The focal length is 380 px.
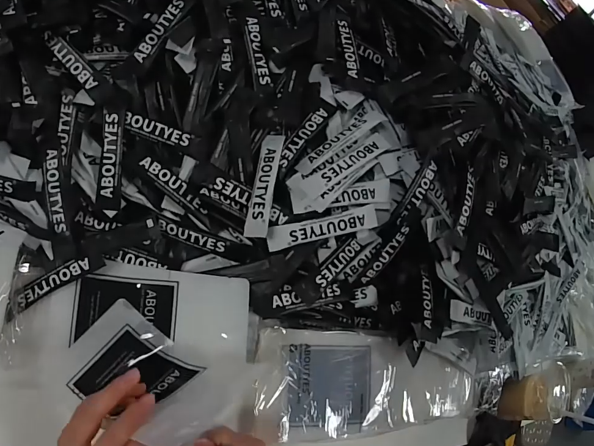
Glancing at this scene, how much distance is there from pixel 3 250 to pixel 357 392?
1.261 feet

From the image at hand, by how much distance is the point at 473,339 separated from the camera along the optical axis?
43.9cm

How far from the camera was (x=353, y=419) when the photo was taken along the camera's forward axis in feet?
1.18

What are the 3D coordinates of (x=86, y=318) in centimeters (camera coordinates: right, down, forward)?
(-20.0, 9.3, 31.3)

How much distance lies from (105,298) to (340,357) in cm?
25.3

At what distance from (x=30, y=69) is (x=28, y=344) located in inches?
10.52

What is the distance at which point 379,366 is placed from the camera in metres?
0.40

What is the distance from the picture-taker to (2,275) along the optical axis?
251 mm

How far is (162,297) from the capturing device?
0.35 m

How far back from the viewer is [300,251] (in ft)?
1.30

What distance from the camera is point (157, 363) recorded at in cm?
30.4

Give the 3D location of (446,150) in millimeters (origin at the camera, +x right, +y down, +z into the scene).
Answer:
(180, -83, 413)

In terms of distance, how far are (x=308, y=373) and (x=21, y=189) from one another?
340mm

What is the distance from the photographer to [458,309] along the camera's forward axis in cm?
41.5

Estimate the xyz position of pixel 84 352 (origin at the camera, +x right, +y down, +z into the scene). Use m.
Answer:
(-0.194, 0.124, 0.296)

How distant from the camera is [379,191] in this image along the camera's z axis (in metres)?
0.42

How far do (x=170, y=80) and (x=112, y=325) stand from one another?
258mm

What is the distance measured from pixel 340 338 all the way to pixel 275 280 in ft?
0.32
